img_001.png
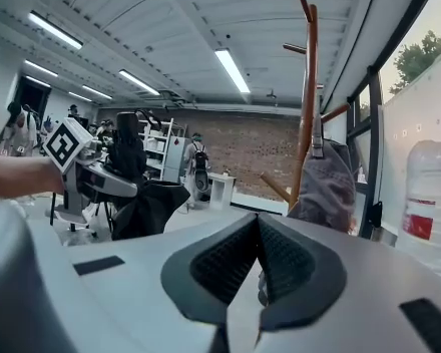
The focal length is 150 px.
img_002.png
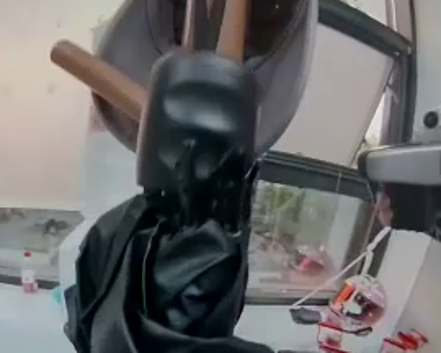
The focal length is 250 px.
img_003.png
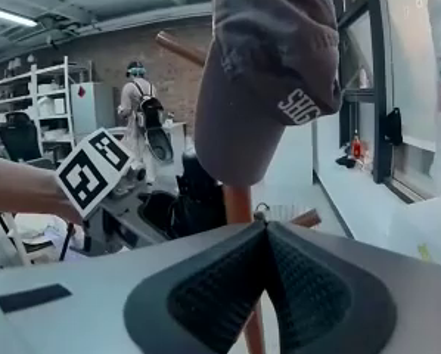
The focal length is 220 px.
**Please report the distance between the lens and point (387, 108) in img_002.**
1.41 metres.

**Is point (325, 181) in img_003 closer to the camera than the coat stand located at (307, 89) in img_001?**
No.

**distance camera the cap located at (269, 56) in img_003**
0.14 metres.

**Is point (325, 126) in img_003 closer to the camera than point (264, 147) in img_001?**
Yes.

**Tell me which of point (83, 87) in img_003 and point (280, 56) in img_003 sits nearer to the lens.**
Point (280, 56) in img_003.

